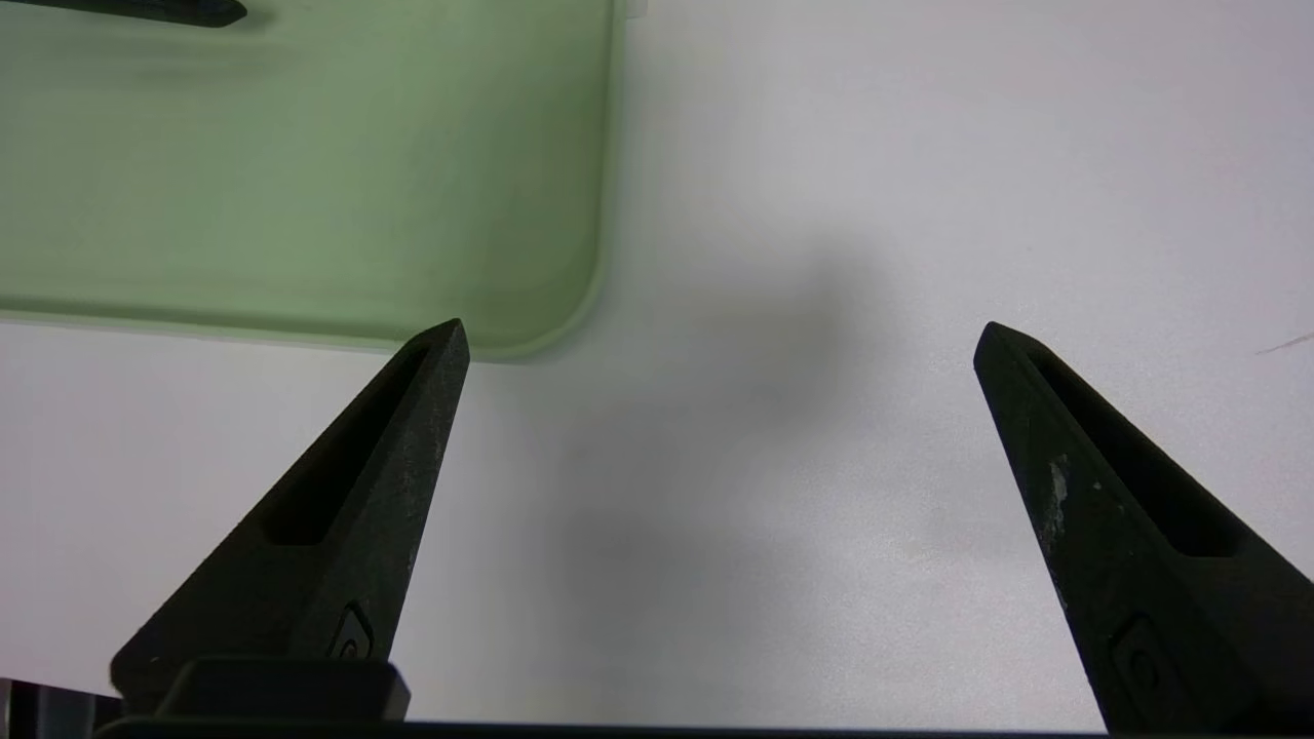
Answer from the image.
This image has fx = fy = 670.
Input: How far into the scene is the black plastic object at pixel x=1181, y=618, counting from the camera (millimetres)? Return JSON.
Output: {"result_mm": 65}
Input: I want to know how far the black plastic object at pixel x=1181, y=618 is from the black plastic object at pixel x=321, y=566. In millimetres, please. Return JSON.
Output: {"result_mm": 89}
